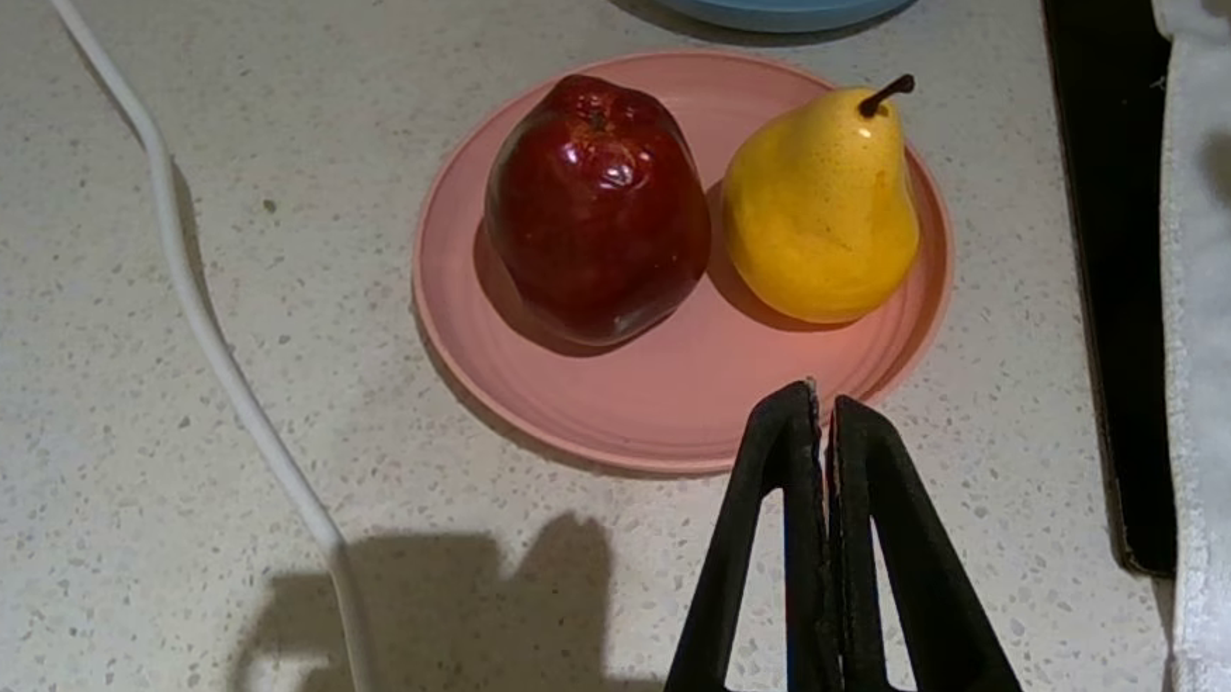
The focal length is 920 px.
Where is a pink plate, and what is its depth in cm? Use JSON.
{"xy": [642, 407], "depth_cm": 32.4}
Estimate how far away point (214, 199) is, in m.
0.36
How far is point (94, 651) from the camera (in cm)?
28.0
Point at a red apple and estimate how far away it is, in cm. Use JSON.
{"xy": [592, 196], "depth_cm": 27.2}
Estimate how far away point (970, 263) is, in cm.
37.0
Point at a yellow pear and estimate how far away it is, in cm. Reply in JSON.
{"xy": [817, 206], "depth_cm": 29.2}
